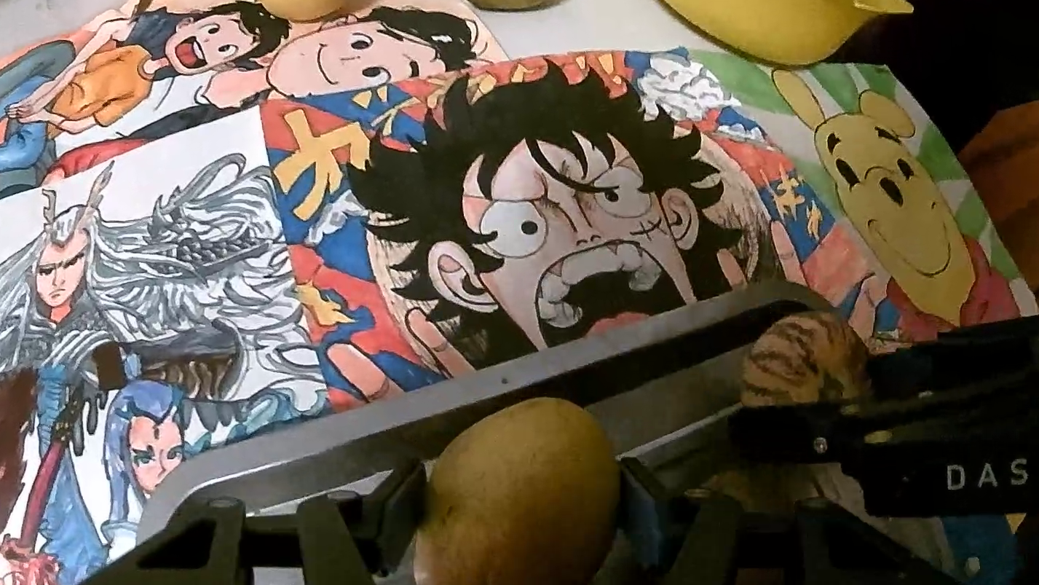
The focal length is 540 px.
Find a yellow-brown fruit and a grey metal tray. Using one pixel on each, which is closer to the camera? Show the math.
Yellow-brown fruit: pixel (522, 505), depth ≈ 12.0 cm
Grey metal tray: pixel (587, 367), depth ≈ 19.0 cm
Comparison: 12.0 < 19.0
Closer to the camera: yellow-brown fruit
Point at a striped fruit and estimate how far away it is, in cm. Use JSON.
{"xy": [799, 367], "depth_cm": 15.9}
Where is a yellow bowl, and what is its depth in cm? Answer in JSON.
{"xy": [748, 3], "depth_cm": 26.6}
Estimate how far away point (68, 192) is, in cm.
18.5
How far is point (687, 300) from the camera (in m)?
0.23
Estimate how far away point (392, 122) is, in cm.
23.6
